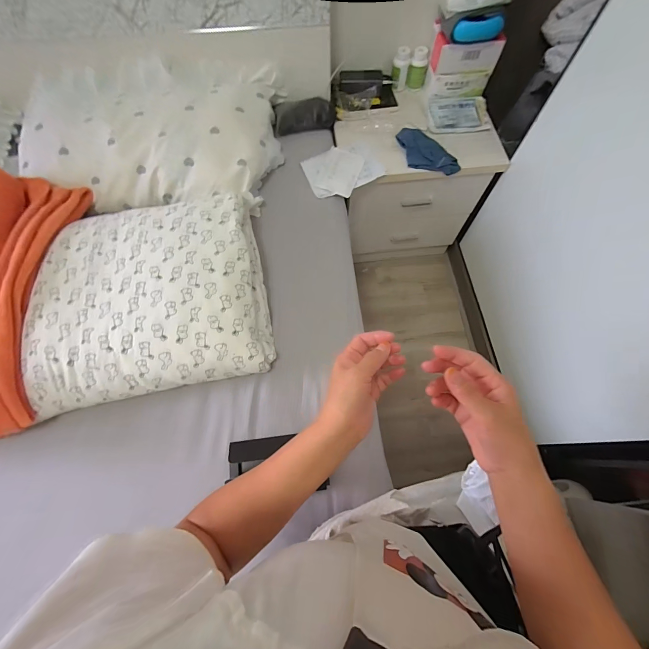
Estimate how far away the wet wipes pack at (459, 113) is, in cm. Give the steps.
Opposite edges: (427, 116), (488, 114)
Real size ≈ 18.4 cm
Size in the image = √((488 - 427)² + (116 - 114)²) = 61 px
Focal length ≈ 310 px
Depth = focal length · real size / size in the image = 310 · 18.4 / 61 = 93.5 cm
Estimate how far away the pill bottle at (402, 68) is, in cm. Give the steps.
Opposite edges: (405, 45), (395, 89)
Real size ≈ 13.8 cm
Size in the image = √((405 - 395)² + (89 - 45)²) = 45 px
Depth = focal length · real size / size in the image = 310 · 13.8 / 45 = 95.1 cm
